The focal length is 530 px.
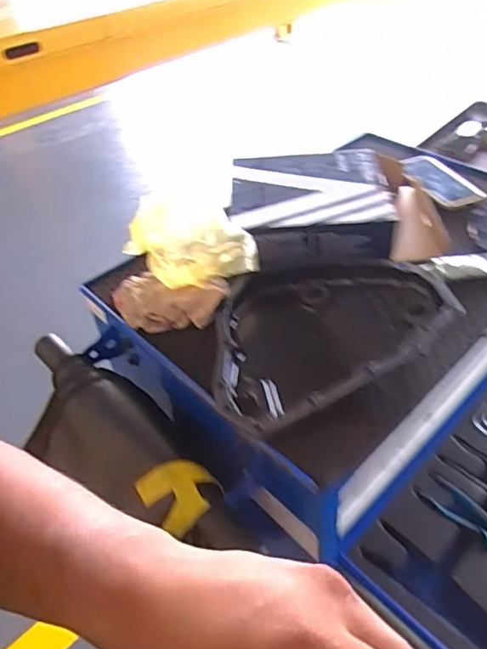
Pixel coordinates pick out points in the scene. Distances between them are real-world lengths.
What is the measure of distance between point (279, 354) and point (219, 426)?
146 mm

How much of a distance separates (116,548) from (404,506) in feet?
1.95

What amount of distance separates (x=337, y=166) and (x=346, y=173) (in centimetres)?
3.0

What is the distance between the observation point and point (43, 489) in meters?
0.32

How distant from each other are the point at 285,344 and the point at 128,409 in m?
0.22

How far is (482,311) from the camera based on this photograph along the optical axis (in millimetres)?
680

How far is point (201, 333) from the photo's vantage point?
69.9 cm

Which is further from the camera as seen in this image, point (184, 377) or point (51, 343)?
point (51, 343)

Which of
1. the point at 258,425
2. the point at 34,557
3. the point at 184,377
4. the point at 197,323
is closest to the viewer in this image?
the point at 34,557

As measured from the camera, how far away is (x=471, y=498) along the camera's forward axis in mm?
745

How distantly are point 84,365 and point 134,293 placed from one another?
0.11m

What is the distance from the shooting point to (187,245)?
766mm

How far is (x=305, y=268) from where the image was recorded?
0.72m

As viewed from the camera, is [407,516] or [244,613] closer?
[244,613]

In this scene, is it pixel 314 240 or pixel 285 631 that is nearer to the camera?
pixel 285 631

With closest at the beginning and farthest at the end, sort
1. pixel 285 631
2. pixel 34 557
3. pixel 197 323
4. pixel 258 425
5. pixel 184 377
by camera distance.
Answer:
1. pixel 285 631
2. pixel 34 557
3. pixel 258 425
4. pixel 184 377
5. pixel 197 323

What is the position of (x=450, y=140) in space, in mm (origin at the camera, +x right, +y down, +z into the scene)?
(513, -455, 1260)

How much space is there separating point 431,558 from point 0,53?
127.8 centimetres

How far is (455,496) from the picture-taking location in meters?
0.75

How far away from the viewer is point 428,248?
76.5 centimetres

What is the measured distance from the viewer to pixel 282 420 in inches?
21.83

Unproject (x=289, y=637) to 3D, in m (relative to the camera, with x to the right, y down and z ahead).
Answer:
(0.016, 0.107, 0.190)

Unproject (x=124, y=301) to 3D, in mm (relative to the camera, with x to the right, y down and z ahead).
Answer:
(-161, -32, 738)
